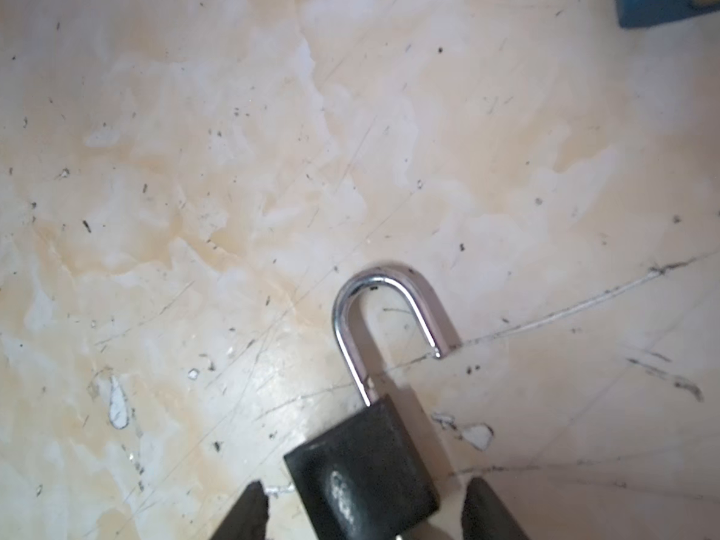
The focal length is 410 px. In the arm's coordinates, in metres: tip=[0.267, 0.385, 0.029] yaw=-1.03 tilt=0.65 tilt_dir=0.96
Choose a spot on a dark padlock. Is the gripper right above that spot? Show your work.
Dark padlock: pixel (359, 474)
Spot straight below the gripper: (363, 501)
Offset right in the picture ≈ -0.001 m
Offset up in the picture ≈ 0.006 m
Picture right, in the arm's axes = (cos(yaw), sin(yaw)) = (cos(-1.03), sin(-1.03)) = (0.515, -0.857)
Picture up, in the arm's axes = (-sin(yaw), cos(yaw)) = (0.857, 0.515)
Move = offset right · picture right + offset up · picture up = -0.001 · (0.515, -0.857) + 0.006 · (0.857, 0.515) = (0.005, 0.004) m
Goal = tip + move = (0.267, 0.385) + (0.005, 0.004) = (0.272, 0.389) m
Length of the move = √(0.005² + 0.004²) = 0.006 m
Lined up (within 0.02 m)? 0.006 < 0.02, so yes
